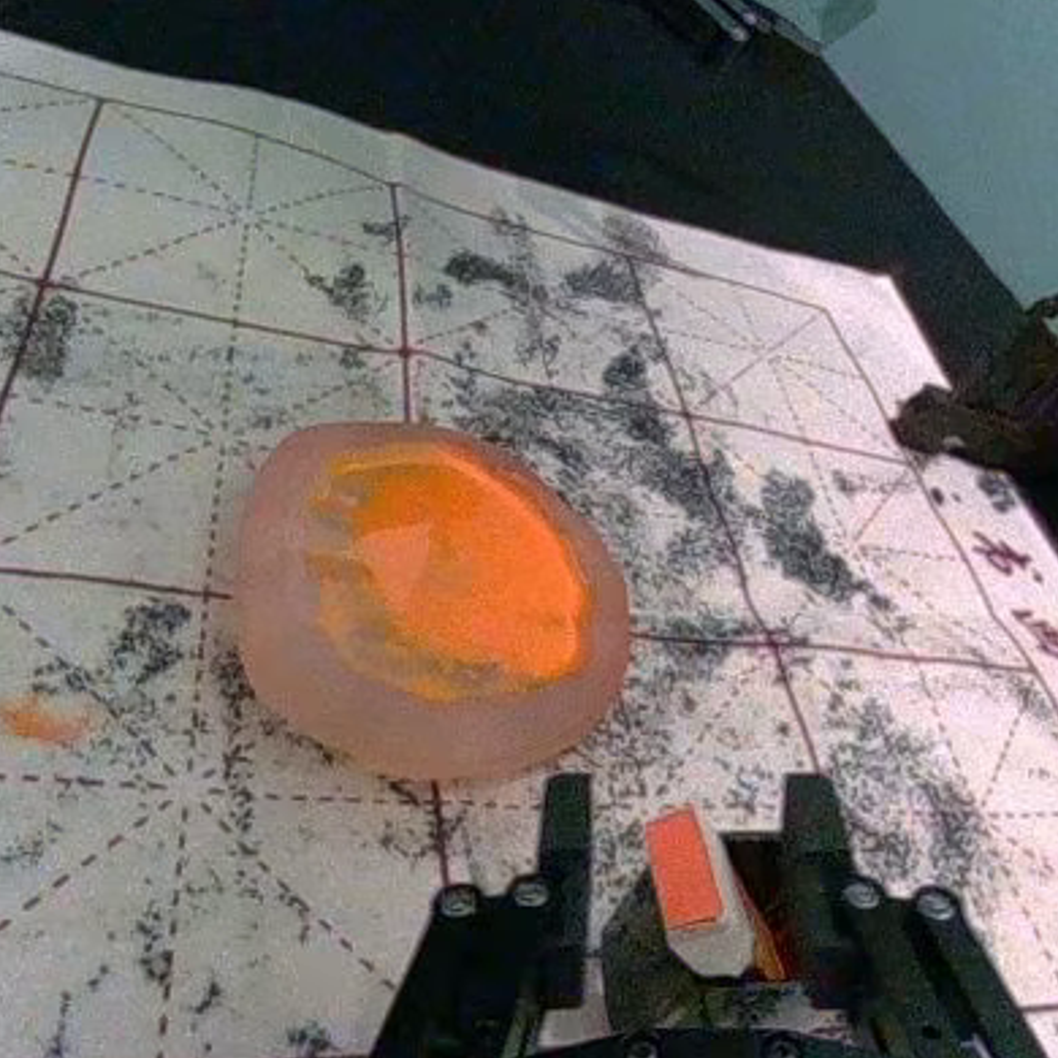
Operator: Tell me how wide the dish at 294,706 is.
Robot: 3.7 inches
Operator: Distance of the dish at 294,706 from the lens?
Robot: 8.5 inches
